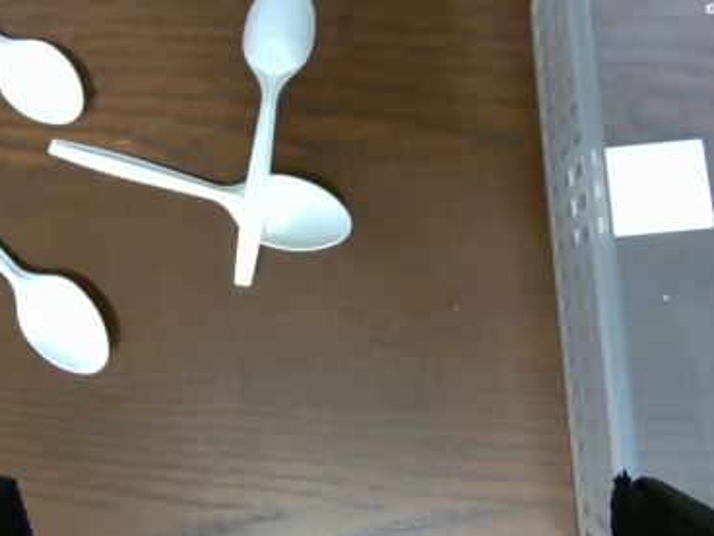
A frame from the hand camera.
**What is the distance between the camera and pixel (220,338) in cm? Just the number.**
31.7

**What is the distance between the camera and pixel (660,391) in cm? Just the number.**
31.6

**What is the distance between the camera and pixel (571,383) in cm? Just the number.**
30.8

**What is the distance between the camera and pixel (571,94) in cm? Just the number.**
26.0

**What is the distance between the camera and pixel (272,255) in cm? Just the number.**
32.2

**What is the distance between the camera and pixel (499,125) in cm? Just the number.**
33.1

